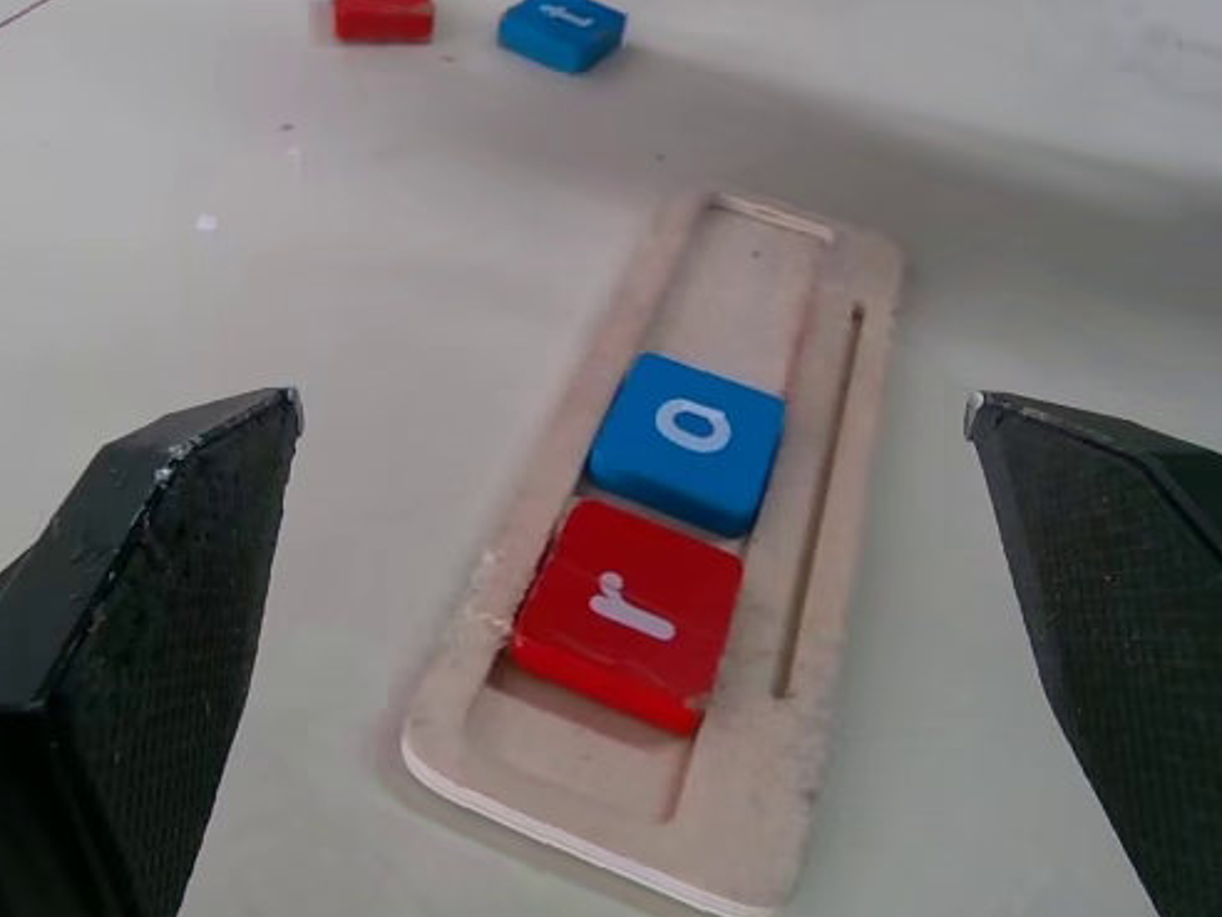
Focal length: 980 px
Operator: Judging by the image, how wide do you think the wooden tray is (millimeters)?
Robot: 57 mm
